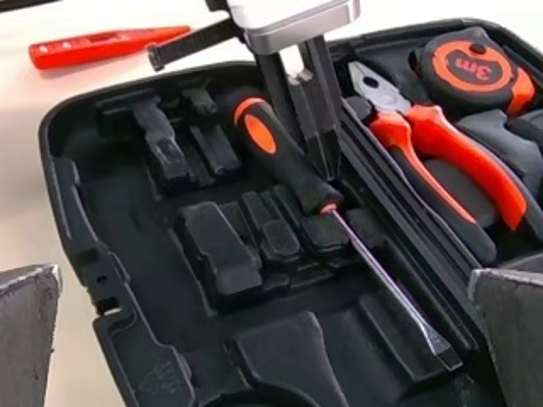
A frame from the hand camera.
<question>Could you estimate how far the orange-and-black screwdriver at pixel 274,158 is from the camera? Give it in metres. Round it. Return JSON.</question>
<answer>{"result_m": 0.33}</answer>
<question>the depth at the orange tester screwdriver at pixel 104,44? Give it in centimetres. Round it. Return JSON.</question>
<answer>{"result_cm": 40}</answer>
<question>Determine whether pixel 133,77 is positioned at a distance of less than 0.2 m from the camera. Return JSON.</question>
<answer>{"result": false}</answer>
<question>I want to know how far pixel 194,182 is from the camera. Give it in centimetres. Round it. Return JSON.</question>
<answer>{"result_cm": 32}</answer>
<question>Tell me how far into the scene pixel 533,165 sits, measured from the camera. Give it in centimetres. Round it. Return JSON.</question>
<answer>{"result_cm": 33}</answer>
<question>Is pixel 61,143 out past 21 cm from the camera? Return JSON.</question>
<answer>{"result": true}</answer>
